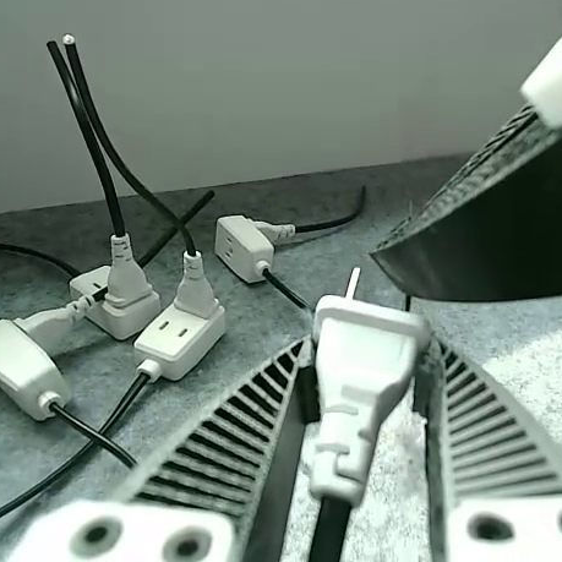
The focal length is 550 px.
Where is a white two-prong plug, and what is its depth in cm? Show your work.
Pixel: (358, 385)
Endpoints: (323, 496), (378, 306)
Size in the image = sqrt((378 - 323)^2 + (496 - 306)^2) = 198 px
Physical size ≈ 4.2 cm
Distance = focal length * physical size / size in the image = 550 * 4.2 / 198 = 11.7 cm
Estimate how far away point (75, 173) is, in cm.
41.2
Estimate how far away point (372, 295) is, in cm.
41.1
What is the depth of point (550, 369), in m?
0.366
